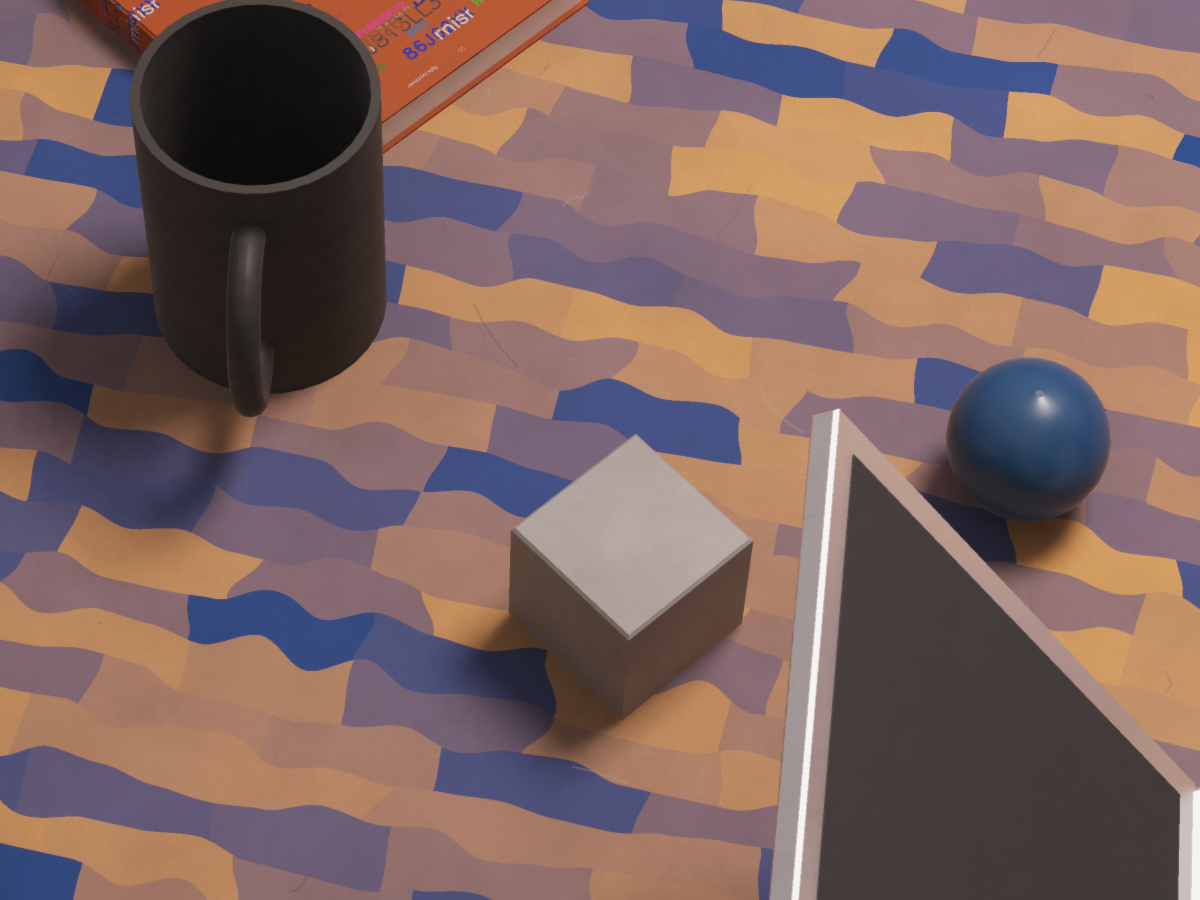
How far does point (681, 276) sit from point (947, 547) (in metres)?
0.24

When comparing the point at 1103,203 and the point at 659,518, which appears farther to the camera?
the point at 1103,203

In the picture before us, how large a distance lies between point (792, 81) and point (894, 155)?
0.04 meters

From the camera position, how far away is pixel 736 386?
1120mm

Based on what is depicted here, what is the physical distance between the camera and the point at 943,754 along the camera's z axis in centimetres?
89.7

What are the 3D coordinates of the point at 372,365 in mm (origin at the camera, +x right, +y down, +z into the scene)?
(-72, -27, 1119)

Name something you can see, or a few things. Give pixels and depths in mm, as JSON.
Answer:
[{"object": "mug", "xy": [262, 241], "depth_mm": 1036}, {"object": "block", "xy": [628, 576], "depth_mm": 1022}]

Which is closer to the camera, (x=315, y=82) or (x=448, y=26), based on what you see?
(x=315, y=82)

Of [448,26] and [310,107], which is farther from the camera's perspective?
[448,26]

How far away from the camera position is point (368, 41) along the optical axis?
116.9cm

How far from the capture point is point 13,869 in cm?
102.0

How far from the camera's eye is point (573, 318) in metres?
1.13

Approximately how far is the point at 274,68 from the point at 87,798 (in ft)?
0.76

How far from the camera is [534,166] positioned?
1165 millimetres

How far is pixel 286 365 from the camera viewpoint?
110.0cm

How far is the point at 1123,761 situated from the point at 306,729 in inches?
9.48

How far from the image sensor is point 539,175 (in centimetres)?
116.3

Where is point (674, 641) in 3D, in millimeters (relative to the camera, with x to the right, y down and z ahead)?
(22, 56, 1039)
